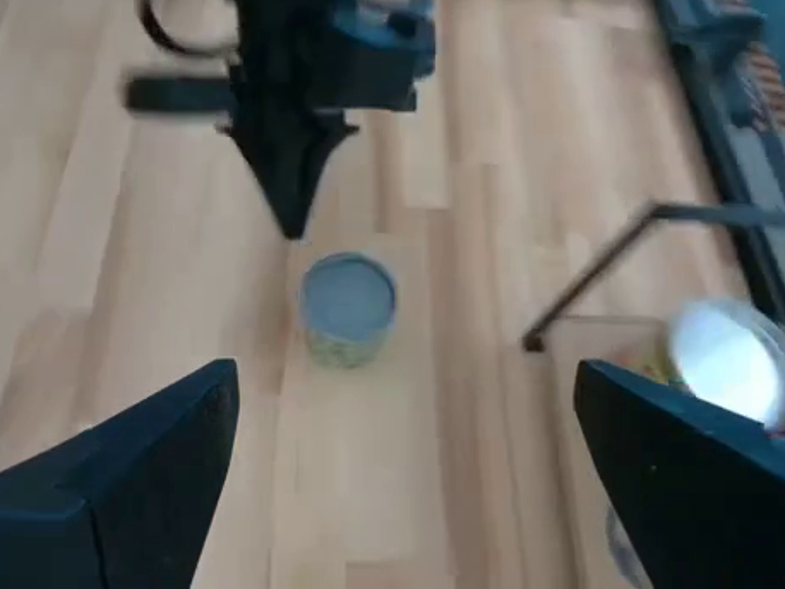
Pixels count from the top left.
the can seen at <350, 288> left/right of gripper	Left.
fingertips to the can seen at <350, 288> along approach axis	10 in.
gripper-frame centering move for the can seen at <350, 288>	Left: 1 in, down: 3 in.
